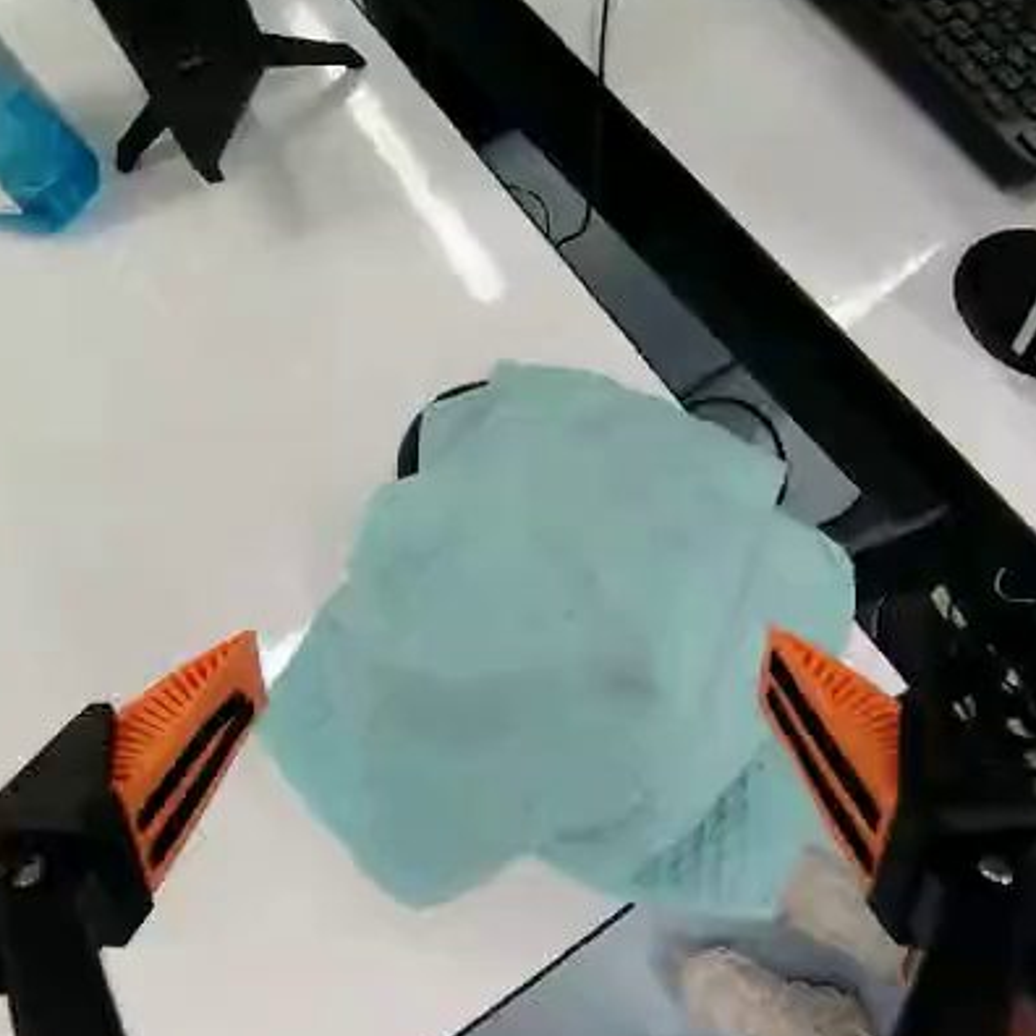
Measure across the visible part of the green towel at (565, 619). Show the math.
Physical span: about 19.9 cm
Edge pixels: (534, 858), (597, 376)
Apparent span = sqrt((597 - 534)^2 + (858 - 376)^2) = 486 px
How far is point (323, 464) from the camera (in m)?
0.305
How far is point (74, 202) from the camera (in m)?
0.339
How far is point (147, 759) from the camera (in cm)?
12.5
